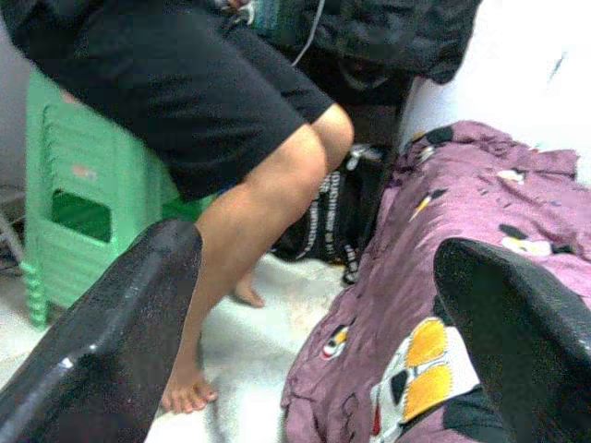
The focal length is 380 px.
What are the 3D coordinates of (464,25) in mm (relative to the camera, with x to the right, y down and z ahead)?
(429, -505, 957)

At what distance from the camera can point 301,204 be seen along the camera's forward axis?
56.4cm

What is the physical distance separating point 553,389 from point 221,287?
1.859ft

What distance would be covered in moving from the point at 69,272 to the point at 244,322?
1.377ft

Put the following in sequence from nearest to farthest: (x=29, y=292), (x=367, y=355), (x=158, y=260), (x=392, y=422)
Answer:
(x=158, y=260), (x=392, y=422), (x=367, y=355), (x=29, y=292)

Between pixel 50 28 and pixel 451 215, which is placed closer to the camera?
pixel 50 28

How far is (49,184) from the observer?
2.391ft

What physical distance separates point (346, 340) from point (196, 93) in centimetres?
61.9

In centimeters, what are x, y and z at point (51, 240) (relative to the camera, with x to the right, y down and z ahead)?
(-49.6, 3.8, 75.0)

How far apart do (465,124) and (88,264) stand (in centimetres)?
124.8

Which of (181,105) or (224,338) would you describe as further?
(224,338)

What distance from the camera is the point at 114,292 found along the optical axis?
0.064 meters

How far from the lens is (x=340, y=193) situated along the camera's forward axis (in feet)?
3.970

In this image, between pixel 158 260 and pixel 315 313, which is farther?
pixel 315 313

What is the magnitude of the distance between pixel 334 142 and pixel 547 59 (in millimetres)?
978

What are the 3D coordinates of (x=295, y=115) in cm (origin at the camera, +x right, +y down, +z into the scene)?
(-0.3, -16.0, 56.7)

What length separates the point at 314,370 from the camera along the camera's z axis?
83.4 cm

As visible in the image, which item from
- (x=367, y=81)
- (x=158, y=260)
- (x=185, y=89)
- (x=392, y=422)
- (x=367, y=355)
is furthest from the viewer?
(x=367, y=81)

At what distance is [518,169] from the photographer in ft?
3.675

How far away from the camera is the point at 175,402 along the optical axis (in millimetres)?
743

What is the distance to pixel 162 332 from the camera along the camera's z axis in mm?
76

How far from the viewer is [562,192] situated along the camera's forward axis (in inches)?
40.58

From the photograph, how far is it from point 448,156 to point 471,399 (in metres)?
0.968
